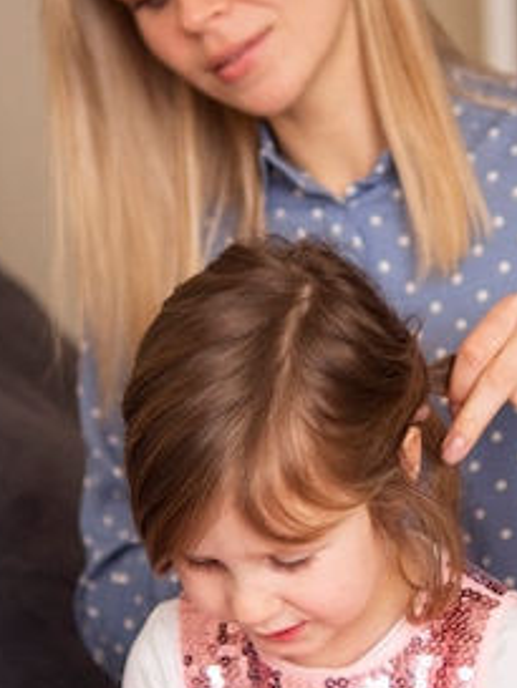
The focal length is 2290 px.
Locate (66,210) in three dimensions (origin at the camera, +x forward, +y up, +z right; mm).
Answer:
(1861, 108, -156)

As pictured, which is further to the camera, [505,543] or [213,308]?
[505,543]

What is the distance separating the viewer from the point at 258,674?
57.1 inches

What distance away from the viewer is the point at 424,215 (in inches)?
68.4

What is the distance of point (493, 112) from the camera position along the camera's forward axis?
1.80 metres

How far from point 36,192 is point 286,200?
5.00 feet

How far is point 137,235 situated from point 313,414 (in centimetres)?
54

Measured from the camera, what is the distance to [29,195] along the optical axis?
3.28 metres

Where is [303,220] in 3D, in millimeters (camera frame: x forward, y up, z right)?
(1817, 98, 36)

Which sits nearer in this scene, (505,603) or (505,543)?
(505,603)

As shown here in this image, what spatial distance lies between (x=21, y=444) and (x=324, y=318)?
85 cm

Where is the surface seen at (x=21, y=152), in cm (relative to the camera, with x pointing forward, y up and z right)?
(322, 27, -33)

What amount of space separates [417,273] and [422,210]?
5 centimetres

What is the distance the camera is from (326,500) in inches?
51.6

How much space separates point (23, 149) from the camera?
324 centimetres

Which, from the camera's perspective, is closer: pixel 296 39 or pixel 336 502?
pixel 336 502

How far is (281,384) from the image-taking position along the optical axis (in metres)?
1.32

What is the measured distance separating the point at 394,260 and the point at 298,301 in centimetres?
41

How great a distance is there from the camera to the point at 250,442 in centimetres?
129

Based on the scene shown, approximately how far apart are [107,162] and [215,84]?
137 millimetres

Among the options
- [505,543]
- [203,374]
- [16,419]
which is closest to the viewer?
[203,374]

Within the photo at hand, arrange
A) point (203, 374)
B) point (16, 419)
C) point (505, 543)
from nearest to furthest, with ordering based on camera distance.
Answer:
point (203, 374), point (505, 543), point (16, 419)

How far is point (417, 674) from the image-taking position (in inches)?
55.0
